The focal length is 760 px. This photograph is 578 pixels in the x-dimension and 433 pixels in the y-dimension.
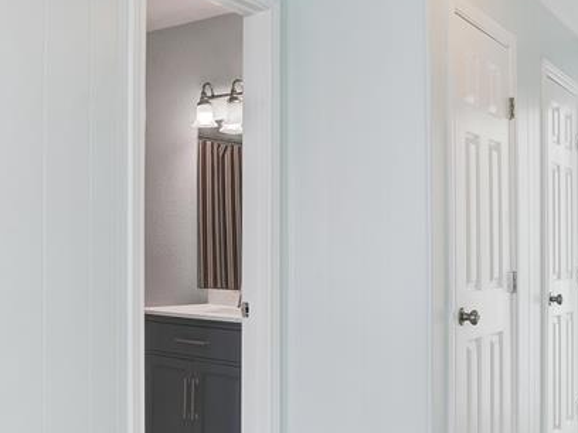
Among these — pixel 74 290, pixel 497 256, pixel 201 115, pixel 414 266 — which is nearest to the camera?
pixel 74 290

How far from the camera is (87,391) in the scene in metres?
2.03

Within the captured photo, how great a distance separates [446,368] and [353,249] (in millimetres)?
530

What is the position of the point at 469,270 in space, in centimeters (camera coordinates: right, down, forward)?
(68, 21, 297)

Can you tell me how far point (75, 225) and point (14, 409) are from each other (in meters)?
0.50

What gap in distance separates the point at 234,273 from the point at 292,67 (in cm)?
133

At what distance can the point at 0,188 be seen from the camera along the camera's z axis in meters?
1.82

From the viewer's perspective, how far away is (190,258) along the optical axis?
407 cm

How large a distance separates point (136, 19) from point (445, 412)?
169 cm

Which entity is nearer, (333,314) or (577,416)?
(333,314)

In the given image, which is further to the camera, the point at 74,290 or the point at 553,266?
the point at 553,266

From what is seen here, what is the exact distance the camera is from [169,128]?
4.15 meters

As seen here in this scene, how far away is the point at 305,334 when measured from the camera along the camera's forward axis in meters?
2.88

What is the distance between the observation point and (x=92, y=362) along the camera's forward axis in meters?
2.06

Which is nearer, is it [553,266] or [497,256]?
[497,256]

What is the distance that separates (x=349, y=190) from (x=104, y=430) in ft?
4.08

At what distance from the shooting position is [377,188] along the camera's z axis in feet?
9.00

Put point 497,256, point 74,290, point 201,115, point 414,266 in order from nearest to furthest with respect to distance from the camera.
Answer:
point 74,290, point 414,266, point 497,256, point 201,115

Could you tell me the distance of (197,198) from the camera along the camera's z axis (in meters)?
4.07

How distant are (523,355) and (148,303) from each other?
188 centimetres

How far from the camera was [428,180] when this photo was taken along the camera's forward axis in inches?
104

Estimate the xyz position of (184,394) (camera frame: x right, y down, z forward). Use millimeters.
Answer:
(-468, 792, 3352)

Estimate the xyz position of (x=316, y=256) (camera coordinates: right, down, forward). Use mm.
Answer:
(96, 152, 2872)
